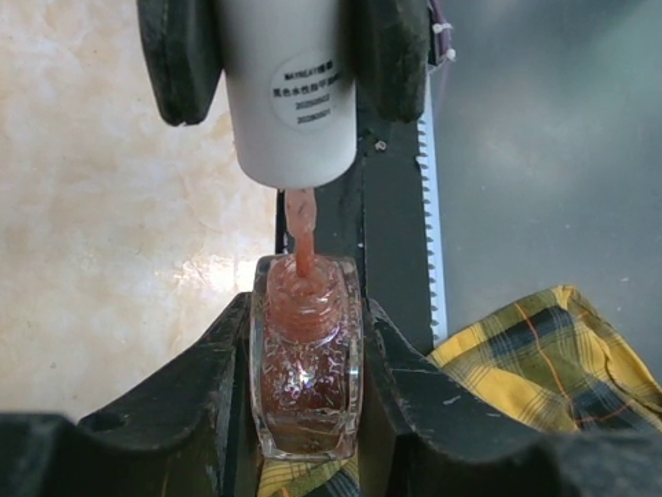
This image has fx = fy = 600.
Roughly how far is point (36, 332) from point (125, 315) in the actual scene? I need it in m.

About 0.05 m, straight-line.

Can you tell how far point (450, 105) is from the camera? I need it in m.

Around 0.53 m.

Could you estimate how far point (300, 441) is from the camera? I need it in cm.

Roughly 11 cm.

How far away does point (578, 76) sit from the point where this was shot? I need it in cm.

That's 61 cm.

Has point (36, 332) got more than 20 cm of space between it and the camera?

Yes

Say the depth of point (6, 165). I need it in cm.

About 37 cm from the camera.

